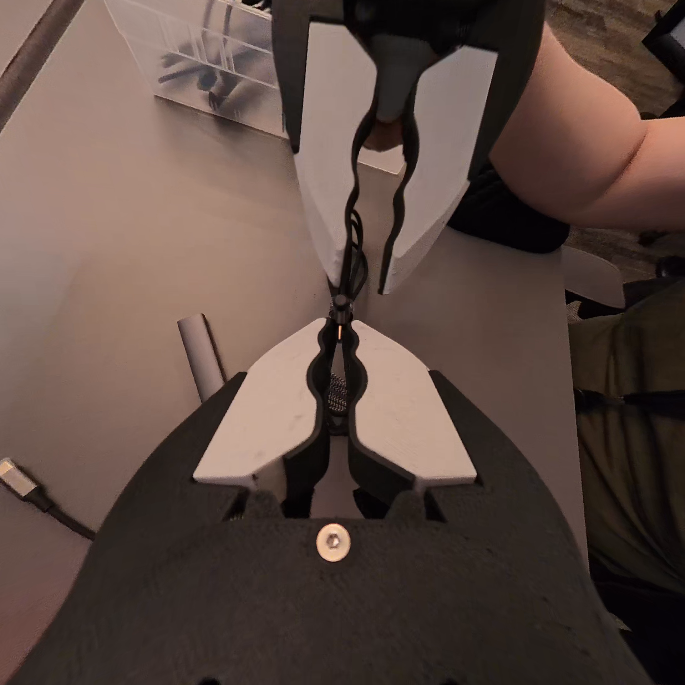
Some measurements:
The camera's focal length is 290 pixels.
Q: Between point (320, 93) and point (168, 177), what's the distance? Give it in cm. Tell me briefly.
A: The Euclidean distance from point (320, 93) to point (168, 177) measures 23.6 cm.
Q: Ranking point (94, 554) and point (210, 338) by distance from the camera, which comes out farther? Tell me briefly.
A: Between point (94, 554) and point (210, 338), the more distant from the lens is point (210, 338).
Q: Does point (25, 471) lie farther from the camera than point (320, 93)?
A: yes
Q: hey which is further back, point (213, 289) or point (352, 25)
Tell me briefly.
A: Of the two, point (213, 289) and point (352, 25), the farther is point (213, 289).
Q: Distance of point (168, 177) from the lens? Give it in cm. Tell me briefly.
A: The depth of point (168, 177) is 27.2 cm.
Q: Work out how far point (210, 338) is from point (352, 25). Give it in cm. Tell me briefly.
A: The distance of point (210, 338) from point (352, 25) is about 20.7 cm.
